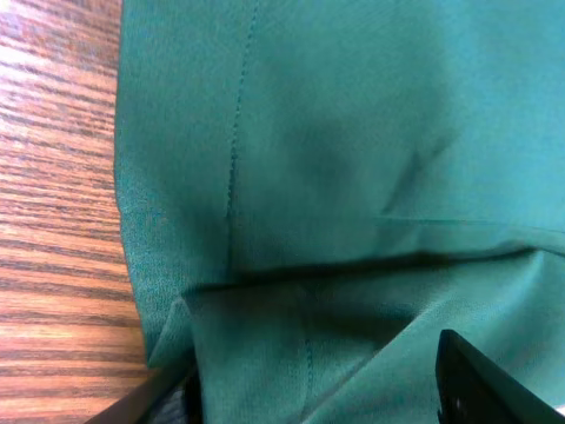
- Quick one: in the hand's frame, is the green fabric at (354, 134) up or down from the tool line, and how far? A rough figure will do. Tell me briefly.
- Move 5 centimeters up.
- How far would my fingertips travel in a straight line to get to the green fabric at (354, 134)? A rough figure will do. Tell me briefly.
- About 5 centimeters.
